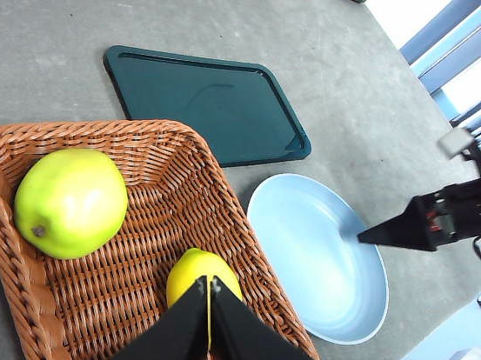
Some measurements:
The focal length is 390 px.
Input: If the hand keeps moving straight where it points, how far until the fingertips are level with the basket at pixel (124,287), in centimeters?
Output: roughly 16.0 cm
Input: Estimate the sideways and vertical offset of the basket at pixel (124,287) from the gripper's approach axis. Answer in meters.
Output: 0.068 m left, 0.098 m down
